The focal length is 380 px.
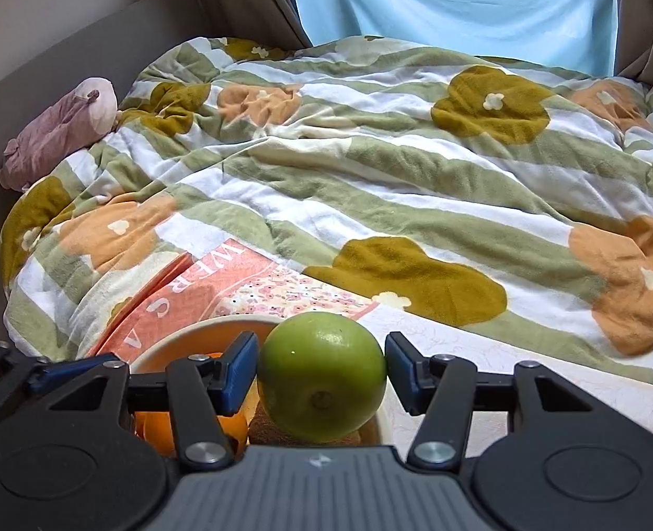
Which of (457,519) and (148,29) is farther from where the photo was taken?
(148,29)

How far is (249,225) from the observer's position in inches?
27.38

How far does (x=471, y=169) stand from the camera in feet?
2.044

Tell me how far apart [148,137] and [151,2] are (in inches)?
27.41

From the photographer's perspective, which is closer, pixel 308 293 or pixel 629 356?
pixel 308 293

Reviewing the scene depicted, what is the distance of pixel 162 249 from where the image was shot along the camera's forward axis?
691mm

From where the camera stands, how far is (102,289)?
2.085 ft

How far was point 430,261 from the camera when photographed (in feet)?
1.730

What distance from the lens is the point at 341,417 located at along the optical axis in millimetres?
123

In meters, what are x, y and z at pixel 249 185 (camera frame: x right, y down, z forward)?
(-0.158, -0.164, 0.781)

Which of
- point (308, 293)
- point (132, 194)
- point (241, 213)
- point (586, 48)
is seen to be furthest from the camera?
point (586, 48)

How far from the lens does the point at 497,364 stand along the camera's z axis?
250 millimetres

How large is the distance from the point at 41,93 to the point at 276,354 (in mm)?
1229

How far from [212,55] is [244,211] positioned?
28.42 inches

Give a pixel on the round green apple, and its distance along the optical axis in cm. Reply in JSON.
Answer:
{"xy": [322, 376], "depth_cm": 11.6}

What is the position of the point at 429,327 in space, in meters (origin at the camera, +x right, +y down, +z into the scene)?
(0.081, 0.049, 0.297)

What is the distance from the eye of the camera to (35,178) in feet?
2.622

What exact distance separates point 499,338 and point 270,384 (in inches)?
14.63
